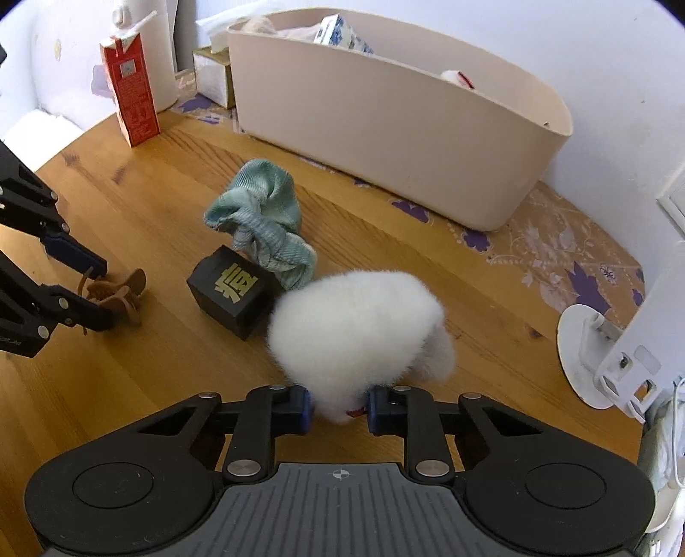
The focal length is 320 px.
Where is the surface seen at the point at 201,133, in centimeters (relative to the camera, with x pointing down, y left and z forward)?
(-18.0, 14.4, 28.6)

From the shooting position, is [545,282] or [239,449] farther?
[545,282]

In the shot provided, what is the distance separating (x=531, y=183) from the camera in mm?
189

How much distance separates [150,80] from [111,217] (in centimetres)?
19.4

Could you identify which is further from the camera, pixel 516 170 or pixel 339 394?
pixel 516 170

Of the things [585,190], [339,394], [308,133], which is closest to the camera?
[339,394]

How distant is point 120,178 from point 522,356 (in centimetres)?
38.6

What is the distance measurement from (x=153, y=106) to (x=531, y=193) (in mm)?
429

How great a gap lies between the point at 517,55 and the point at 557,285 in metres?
0.255

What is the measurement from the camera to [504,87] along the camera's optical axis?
10.24 inches

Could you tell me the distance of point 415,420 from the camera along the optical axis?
0.254 feet

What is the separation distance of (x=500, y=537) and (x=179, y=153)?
0.350 m

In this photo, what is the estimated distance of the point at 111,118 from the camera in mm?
308

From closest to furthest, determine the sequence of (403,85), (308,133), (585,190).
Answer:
(403,85), (308,133), (585,190)

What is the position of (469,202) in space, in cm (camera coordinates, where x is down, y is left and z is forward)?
(-7.6, -10.1, 22.2)

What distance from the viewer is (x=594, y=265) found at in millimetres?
261

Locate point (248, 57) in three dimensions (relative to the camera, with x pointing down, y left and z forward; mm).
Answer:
(-195, 71, 193)

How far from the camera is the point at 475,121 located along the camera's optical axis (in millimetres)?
162

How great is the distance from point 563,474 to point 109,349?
0.757 ft

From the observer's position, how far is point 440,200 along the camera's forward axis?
23.5cm

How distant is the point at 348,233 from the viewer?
234 millimetres

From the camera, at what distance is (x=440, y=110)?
0.551ft
